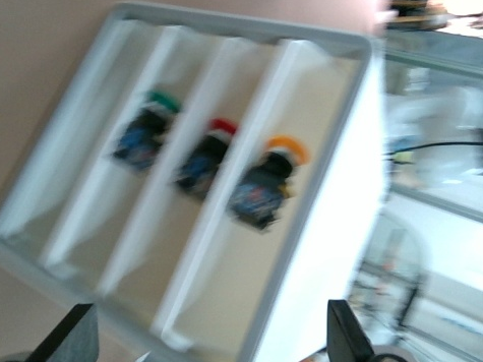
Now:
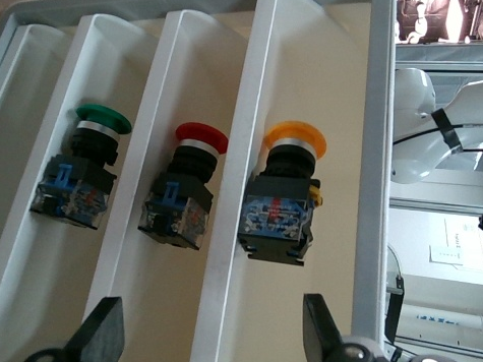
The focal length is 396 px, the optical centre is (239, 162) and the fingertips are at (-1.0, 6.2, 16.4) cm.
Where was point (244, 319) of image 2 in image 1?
[221, 259]
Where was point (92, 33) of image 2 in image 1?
[170, 39]
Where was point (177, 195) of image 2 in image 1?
[204, 167]
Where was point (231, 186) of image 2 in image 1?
[231, 172]
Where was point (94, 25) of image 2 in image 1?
[171, 35]
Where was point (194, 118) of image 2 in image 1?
[228, 114]
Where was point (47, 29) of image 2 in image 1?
[141, 25]
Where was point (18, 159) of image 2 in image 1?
[103, 115]
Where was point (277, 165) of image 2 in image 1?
[269, 164]
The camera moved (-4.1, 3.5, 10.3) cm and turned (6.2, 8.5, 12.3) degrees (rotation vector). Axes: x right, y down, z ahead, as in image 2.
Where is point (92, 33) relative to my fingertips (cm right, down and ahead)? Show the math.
Match in image 1: (170, 39)
Lens distortion: small
Without the rotation = (170, 39) rotated by (-6.2, -8.5, -12.3) degrees = (90, 104)
Shift in y = 104 - 33 = 71 px
Pixels from centre = 104 - 162 = -58 px
Depth = (focal length * move down - pixels from centre * move ahead) / shift = (396 * 3.5 - (-58) * 10.3) / 71 = (1386 - (-597.4)) / 71 = 1983.4 / 71 = 27.9 cm
Right of the camera = (x - centre x) * depth / focal length = (92 - 239) * 27.9 / 396 = -10.4 cm
Down from the camera = (y - centre y) * depth / focal length = (33 - 162) * 27.9 / 396 = -9.1 cm
From the fingertips = (right, down, depth) - fingertips = (-10.4, -9.1, 27.9) - (-1.0, 6.2, 16.4) = (-9.4, -15.3, 11.5) cm
Between the fingers? no
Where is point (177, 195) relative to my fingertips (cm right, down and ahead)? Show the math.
Match in image 1: (204, 167)
Lens distortion: small
Without the rotation = (204, 167) rotated by (-6.2, -8.5, -12.3) degrees = (150, 225)
Shift in y = 225 - 195 = 30 px
Pixels from centre = 225 - 162 = 63 px
Depth = (focal length * move down - pixels from centre * move ahead) / shift = (396 * 3.5 - 63 * 10.3) / 30 = (1386 - 648.9) / 30 = 737.1 / 30 = 24.6 cm
Right of the camera = (x - centre x) * depth / focal length = (177 - 239) * 24.6 / 396 = -3.9 cm
Down from the camera = (y - centre y) * depth / focal length = (195 - 162) * 24.6 / 396 = 2.1 cm
From the fingertips = (right, down, depth) - fingertips = (-3.9, 2.1, 24.6) - (-1.0, 6.2, 16.4) = (-2.9, -4.1, 8.2) cm
Between the fingers? no
